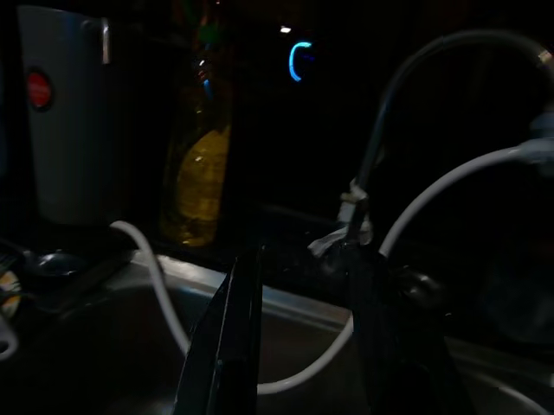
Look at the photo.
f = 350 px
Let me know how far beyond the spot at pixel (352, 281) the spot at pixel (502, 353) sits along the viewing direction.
~29.2 cm.
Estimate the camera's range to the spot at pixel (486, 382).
~37.8 cm.
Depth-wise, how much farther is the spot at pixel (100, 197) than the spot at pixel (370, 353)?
~35.6 cm.
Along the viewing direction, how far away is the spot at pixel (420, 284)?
~45.2 cm.
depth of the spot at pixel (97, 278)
~38.5 cm.
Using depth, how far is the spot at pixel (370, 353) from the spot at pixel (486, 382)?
~40.5 cm.
